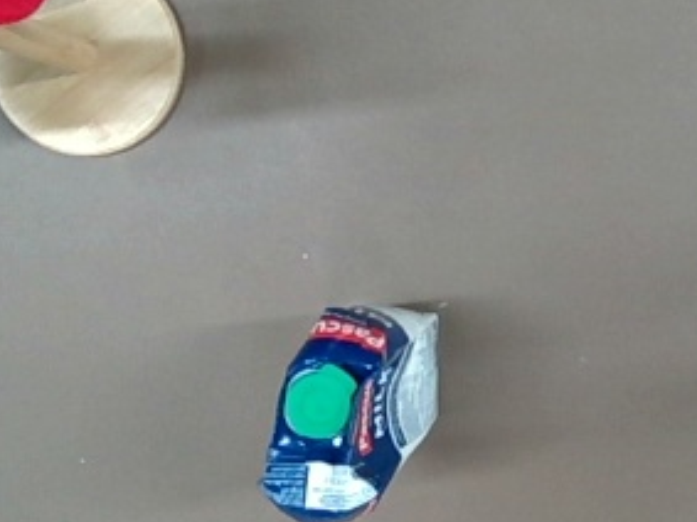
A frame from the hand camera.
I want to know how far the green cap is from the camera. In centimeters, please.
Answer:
45
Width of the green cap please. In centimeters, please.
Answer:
3
